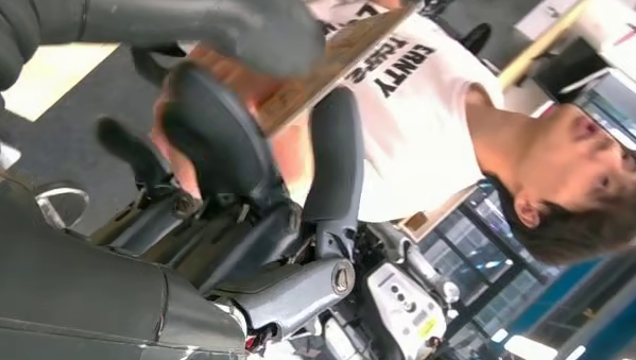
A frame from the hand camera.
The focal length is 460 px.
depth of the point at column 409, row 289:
1.85m
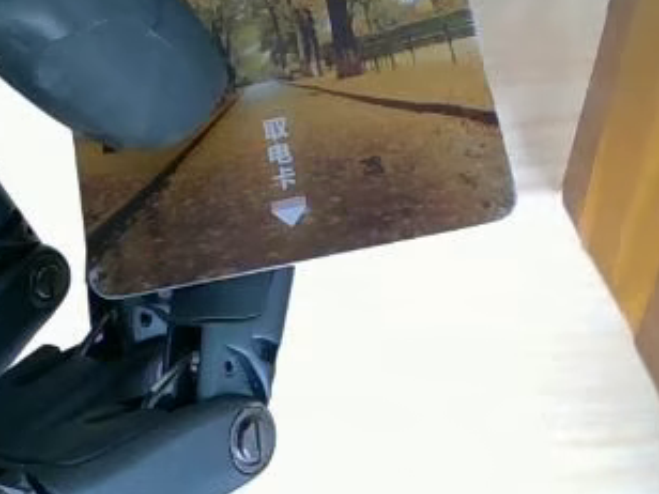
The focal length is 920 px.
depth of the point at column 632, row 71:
0.25m
